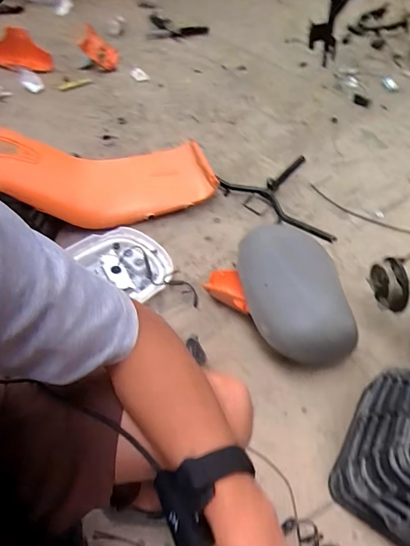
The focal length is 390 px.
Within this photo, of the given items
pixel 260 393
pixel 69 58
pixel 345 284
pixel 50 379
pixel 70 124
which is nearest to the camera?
pixel 50 379

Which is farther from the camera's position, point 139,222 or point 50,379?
point 139,222

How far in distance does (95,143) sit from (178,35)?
0.79 meters

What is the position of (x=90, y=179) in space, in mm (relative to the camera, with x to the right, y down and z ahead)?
(-327, -270, 1109)

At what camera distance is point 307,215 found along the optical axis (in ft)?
4.07

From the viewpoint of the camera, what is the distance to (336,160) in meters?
1.42

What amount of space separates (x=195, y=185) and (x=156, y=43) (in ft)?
3.15

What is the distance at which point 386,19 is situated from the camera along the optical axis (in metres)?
2.09

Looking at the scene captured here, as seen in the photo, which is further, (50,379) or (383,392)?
(383,392)

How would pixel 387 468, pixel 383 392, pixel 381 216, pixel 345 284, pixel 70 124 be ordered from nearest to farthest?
pixel 387 468 → pixel 383 392 → pixel 345 284 → pixel 381 216 → pixel 70 124

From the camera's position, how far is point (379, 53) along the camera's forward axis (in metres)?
1.99

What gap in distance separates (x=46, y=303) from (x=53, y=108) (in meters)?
1.39

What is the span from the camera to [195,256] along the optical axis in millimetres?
1110

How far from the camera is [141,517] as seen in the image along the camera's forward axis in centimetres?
72.1

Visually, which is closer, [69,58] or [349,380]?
[349,380]

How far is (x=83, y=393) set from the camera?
438 millimetres

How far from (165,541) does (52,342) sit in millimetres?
573

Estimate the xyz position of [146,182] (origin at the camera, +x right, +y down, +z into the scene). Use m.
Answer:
(-0.171, -0.266, 1.134)

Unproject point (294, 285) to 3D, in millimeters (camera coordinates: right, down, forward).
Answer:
(196, 26, 855)

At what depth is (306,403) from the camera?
0.86 meters

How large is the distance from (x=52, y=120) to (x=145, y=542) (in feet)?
4.23

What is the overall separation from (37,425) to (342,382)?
0.71 meters

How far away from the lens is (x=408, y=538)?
2.139 feet
